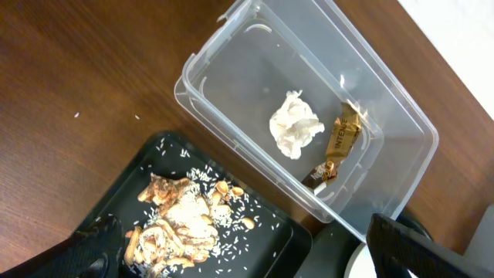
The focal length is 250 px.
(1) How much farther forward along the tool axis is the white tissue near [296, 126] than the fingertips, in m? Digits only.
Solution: 0.249
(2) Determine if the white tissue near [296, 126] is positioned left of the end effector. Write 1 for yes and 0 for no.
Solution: 0
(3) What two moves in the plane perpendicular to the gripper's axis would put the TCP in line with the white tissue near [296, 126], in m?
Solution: 0.067 right and 0.064 down
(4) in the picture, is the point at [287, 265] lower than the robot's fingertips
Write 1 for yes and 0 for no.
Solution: 1
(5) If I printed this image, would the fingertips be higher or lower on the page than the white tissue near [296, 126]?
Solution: lower
